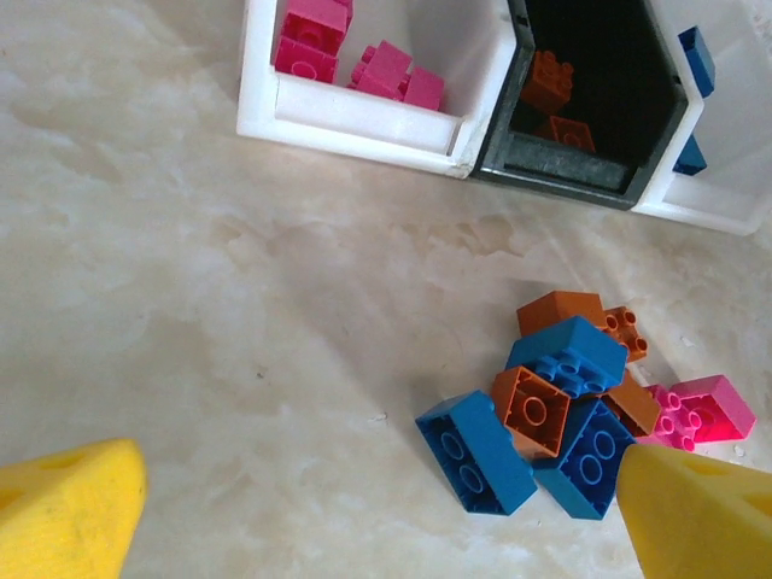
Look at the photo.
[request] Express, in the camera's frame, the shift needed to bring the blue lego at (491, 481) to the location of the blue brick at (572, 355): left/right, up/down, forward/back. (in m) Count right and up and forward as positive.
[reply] [0.042, 0.048, 0.024]
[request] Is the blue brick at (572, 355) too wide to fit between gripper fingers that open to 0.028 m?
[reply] Yes.
